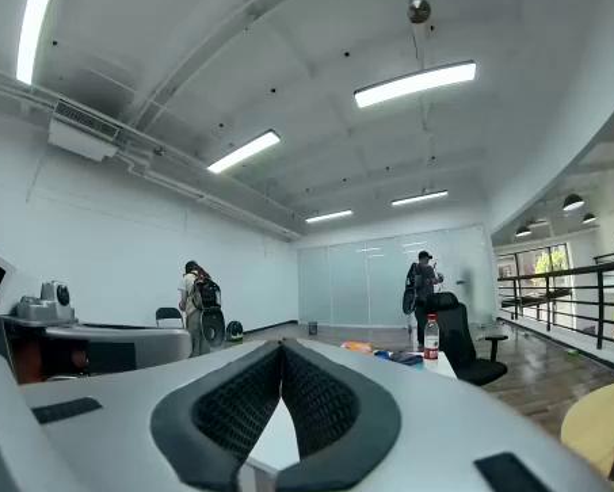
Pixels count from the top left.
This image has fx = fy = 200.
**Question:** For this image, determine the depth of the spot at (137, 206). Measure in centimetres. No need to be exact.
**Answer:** 278 cm

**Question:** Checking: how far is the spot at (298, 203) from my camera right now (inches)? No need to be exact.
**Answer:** 238 in

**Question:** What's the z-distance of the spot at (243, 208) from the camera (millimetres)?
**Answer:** 4607 mm

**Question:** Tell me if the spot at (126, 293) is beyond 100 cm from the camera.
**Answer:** Yes

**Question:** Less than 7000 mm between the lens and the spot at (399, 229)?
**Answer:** Yes

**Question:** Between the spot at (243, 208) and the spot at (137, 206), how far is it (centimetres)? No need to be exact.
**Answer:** 231 cm

